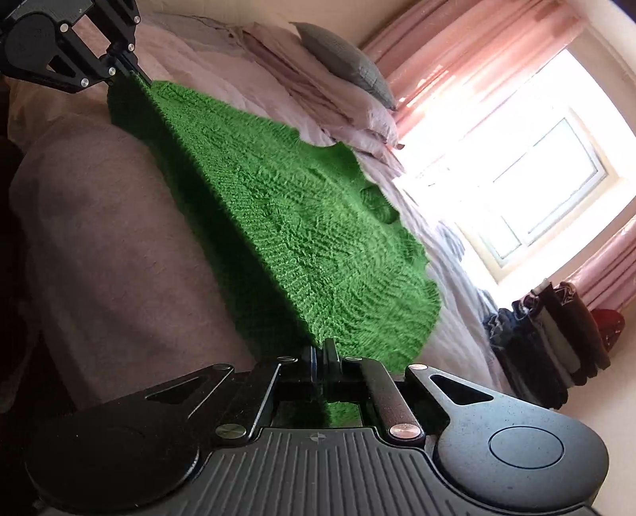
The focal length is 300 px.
1. Which of these is closer to the viewer: the bed @ 113,192 or the spot at 240,501? Tell me briefly.
It's the spot at 240,501.
2. the spot at 299,124 further than 100 centimeters from cam
(yes/no)
No
3. Quick one: the spot at 320,135 or the spot at 237,393, which is farther out from the camera? Tell me briefly.
The spot at 320,135 lies farther out.
4. What's the distance from my viewpoint to the spot at 334,151 in cm? Tell me briefly.
The depth is 60.4 centimeters.
